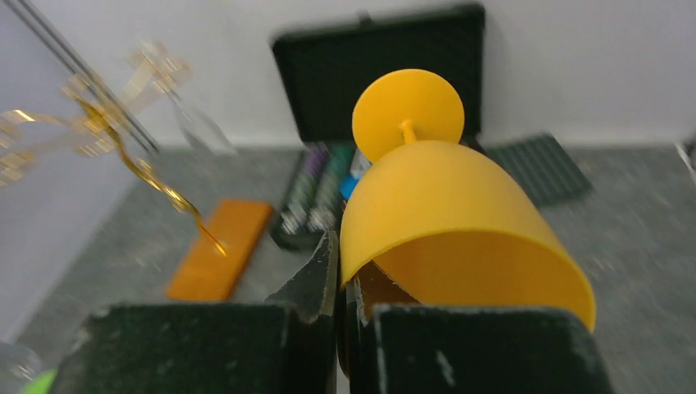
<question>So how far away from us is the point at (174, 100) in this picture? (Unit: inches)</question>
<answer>About 31.7in from the camera.</answer>
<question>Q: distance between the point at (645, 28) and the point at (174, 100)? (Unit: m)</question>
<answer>They're about 0.857m apart.</answer>
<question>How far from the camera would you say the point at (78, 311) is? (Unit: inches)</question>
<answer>It's 26.0in away.</answer>
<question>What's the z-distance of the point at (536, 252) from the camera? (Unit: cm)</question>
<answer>Close to 12.1cm.</answer>
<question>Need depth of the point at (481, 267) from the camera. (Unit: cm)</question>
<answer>The depth is 14.1cm.</answer>
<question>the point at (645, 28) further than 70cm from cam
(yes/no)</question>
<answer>no</answer>
